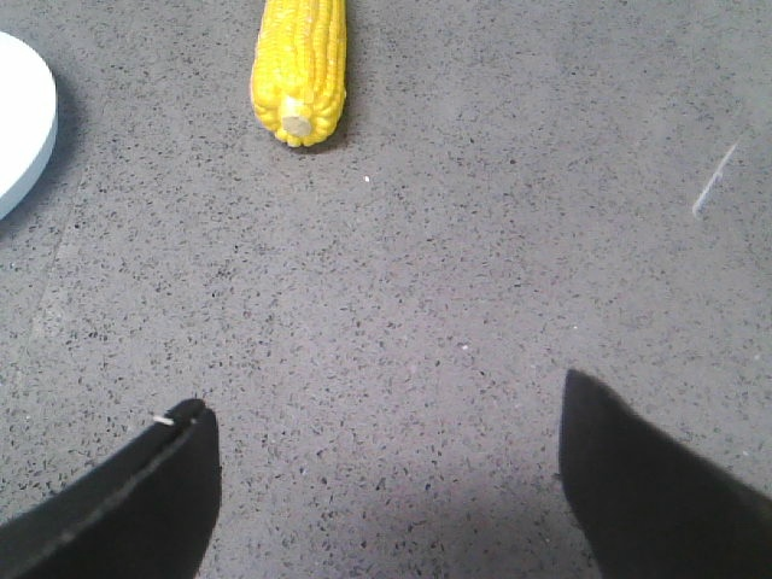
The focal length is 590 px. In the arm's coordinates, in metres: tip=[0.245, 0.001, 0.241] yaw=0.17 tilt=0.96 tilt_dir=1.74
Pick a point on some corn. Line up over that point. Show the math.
Corn: pixel (298, 69)
Where the gripper would land: (401, 559)
Offset right in the image ≈ -0.046 m
Offset up in the image ≈ 0.222 m
Image right, in the arm's axes = (cos(yaw), sin(yaw)) = (cos(0.17), sin(0.17)) = (0.986, 0.169)
Image up, in the arm's axes = (-sin(yaw), cos(yaw)) = (-0.169, 0.986)
Move = offset right × image right + offset up × image up = -0.046 × (0.986, 0.169) + 0.222 × (-0.169, 0.986) = (-0.083, 0.211) m
New position = tip + move = (0.245, 0.001) + (-0.083, 0.211) = (0.162, 0.212) m
Distance to move = √((-0.083)² + 0.211²) = 0.227 m
Lined up before moving (within 0.02 m)? 0.227 ≥ 0.02, so no
